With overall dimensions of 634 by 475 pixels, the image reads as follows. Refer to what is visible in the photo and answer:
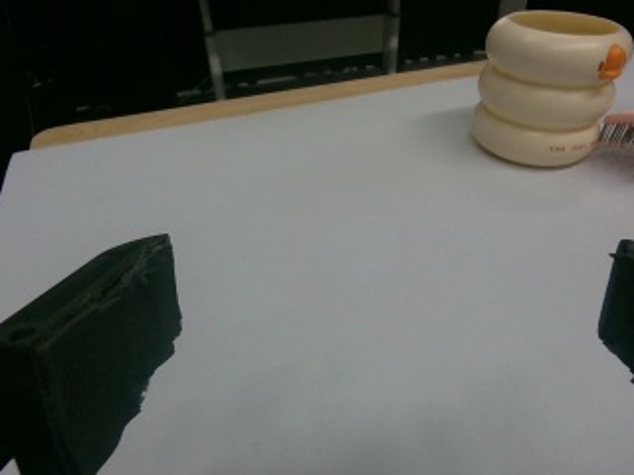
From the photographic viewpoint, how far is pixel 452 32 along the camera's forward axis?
88.52 inches

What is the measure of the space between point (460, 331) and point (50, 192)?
29.9cm

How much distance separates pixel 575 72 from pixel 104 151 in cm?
36.8

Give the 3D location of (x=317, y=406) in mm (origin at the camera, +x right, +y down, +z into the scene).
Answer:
(1, 73, 184)

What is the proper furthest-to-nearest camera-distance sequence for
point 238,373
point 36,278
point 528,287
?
point 36,278, point 528,287, point 238,373

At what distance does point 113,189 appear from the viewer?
1.067 ft

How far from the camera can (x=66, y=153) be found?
372mm

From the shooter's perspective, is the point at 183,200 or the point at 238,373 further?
the point at 183,200

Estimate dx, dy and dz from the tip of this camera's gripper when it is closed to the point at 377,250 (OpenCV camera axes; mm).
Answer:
(19, 6, 151)

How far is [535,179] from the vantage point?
320mm

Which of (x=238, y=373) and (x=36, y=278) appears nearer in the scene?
(x=238, y=373)

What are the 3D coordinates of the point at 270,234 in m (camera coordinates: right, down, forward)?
(-0.029, -0.002, 0.278)

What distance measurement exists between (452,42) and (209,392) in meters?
2.509

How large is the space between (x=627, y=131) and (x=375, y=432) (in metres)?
0.326

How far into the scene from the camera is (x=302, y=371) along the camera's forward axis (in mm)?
198

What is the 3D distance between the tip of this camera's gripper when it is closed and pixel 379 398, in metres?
0.102

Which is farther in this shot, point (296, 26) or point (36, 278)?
point (296, 26)

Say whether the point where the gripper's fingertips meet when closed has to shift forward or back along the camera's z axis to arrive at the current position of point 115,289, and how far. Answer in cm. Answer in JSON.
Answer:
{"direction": "back", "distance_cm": 3.9}

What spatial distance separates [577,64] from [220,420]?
0.305 meters

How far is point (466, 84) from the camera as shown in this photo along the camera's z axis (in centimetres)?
48.3

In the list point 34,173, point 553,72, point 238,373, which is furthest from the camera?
point 34,173

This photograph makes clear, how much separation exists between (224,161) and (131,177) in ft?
0.230

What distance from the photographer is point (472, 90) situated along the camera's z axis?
46.7 cm

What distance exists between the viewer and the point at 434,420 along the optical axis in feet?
0.579

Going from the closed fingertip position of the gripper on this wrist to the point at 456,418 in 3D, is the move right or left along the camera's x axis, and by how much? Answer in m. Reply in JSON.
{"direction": "right", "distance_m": 0.041}

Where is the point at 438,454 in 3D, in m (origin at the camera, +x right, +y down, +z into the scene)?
(0.048, 0.086, 0.166)

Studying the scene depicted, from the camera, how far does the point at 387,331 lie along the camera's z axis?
8.40 inches
